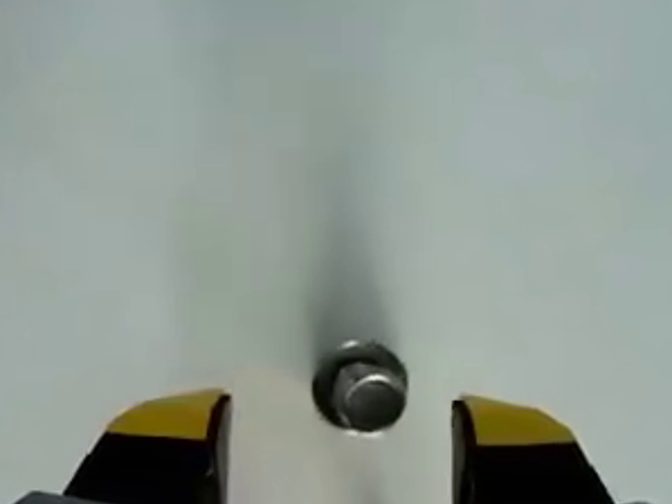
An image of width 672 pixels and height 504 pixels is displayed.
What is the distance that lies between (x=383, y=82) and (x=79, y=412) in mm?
208

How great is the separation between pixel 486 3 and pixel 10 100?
27.2cm

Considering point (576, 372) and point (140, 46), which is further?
point (140, 46)

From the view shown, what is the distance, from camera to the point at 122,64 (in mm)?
214

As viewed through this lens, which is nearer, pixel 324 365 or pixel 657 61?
pixel 324 365

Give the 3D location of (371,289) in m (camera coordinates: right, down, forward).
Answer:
(0.015, 0.016, 0.198)

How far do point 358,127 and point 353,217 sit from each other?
4.2 centimetres

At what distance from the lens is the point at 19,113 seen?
0.207 m

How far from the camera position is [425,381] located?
7.54 inches

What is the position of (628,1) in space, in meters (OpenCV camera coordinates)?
(0.194, -0.156, 0.236)

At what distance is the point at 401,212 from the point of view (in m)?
0.204

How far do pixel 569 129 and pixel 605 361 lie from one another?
0.115 meters

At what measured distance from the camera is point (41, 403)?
0.182 metres

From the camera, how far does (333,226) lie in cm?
20.2

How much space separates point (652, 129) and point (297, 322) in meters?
0.216

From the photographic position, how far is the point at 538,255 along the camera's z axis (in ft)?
0.666

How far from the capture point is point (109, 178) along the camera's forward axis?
0.202 m

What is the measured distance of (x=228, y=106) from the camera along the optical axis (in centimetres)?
21.1

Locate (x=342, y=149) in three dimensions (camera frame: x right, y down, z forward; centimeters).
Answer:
(0.3, -4.5, 20.8)

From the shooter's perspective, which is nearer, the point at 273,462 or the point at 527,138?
the point at 273,462

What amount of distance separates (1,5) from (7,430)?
10.06 inches
